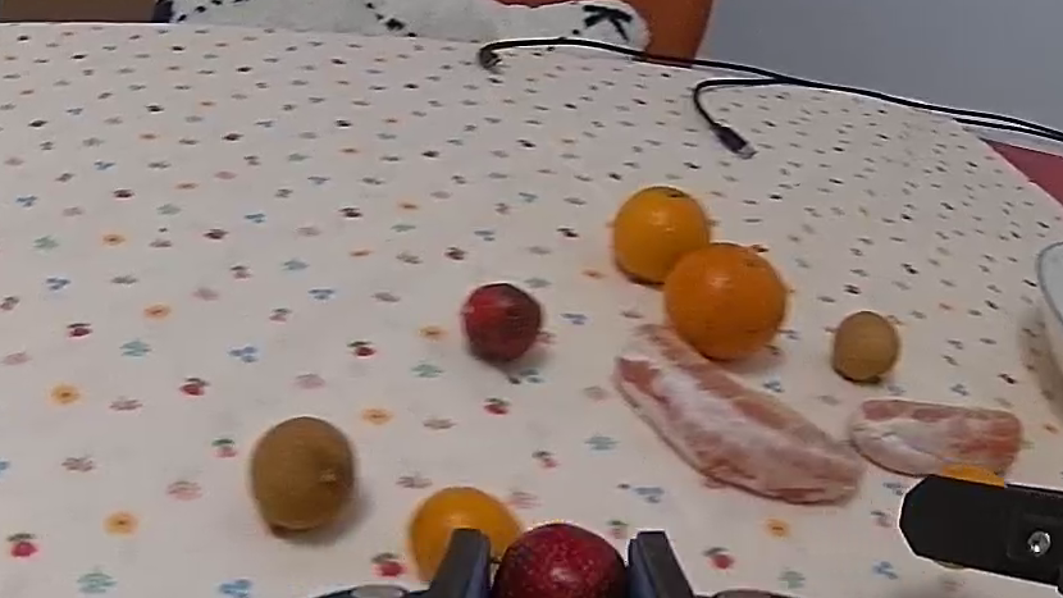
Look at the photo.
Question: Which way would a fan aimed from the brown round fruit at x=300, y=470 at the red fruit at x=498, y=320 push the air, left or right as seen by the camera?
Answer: right

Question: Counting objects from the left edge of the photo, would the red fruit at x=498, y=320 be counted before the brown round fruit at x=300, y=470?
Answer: no

